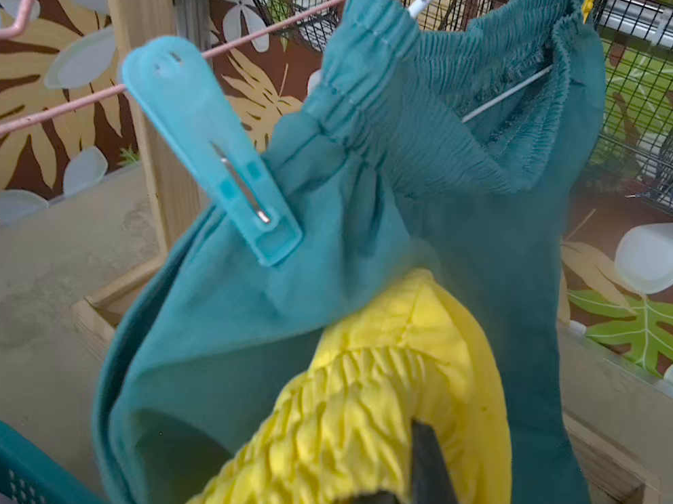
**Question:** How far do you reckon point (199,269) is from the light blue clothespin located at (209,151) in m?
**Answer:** around 0.027 meters

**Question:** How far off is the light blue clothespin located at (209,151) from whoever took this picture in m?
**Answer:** around 0.104 meters

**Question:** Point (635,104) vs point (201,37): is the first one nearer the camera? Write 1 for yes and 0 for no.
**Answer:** 1

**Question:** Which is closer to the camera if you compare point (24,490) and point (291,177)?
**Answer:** point (291,177)

